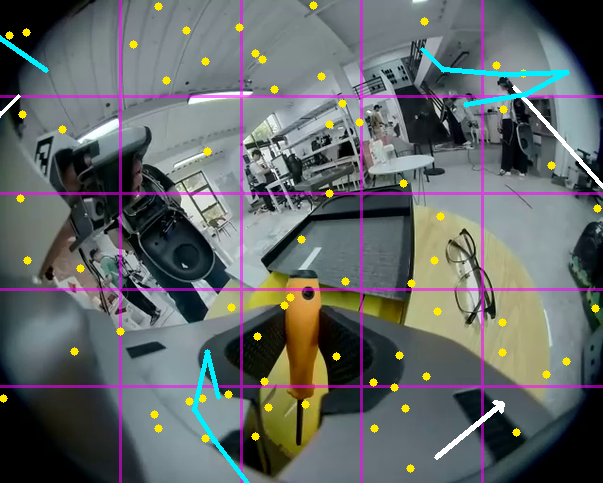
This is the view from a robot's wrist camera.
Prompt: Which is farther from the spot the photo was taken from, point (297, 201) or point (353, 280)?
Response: point (297, 201)

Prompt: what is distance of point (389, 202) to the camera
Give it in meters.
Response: approx. 0.21 meters

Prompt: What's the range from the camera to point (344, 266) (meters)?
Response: approx. 0.17 meters

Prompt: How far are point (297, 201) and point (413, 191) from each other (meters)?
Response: approx. 2.47 meters

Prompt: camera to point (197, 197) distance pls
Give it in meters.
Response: approx. 5.21 meters

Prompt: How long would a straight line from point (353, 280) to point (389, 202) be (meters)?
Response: approx. 0.15 meters

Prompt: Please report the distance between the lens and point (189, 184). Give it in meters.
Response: approx. 4.90 meters

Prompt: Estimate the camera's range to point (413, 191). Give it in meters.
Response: approx. 1.80 meters

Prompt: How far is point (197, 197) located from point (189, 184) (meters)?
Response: approx. 0.68 meters

